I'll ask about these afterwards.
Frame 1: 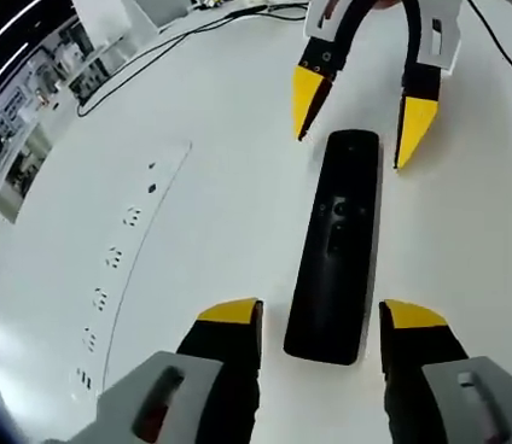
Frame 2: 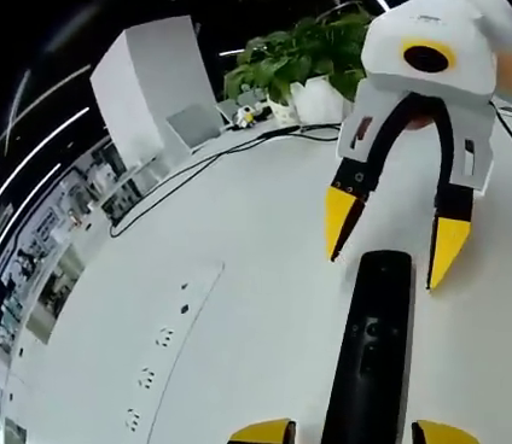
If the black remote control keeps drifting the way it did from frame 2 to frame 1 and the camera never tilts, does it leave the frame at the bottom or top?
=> Top.
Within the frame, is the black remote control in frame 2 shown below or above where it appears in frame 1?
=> Below.
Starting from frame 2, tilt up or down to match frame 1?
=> Down.
